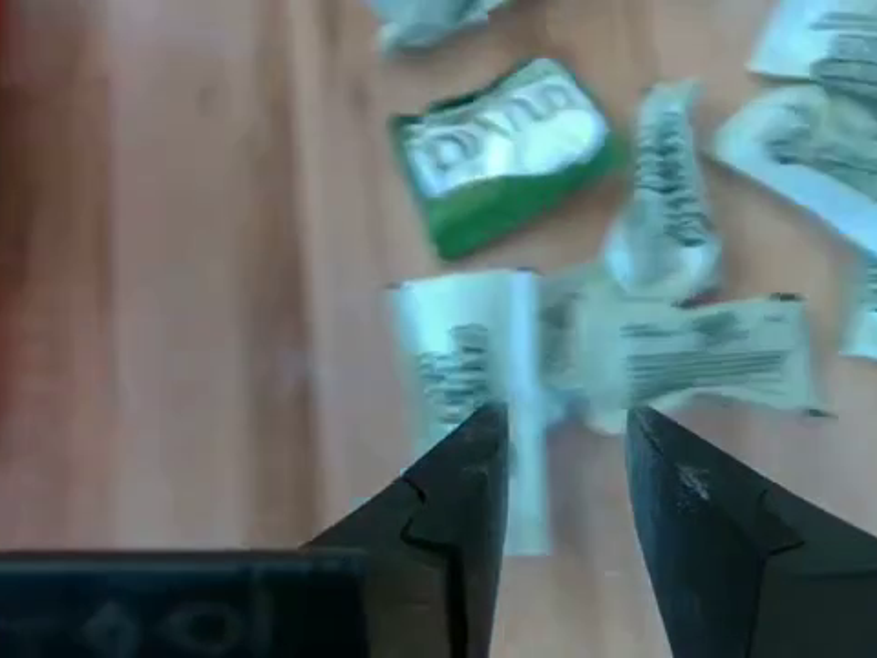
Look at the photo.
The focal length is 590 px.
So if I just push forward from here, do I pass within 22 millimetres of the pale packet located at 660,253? no
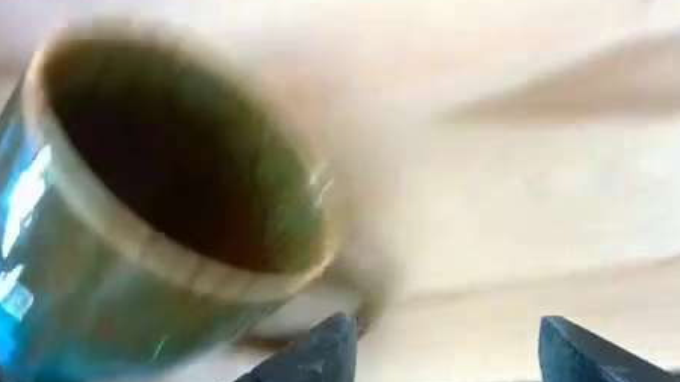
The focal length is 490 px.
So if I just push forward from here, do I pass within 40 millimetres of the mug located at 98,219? no
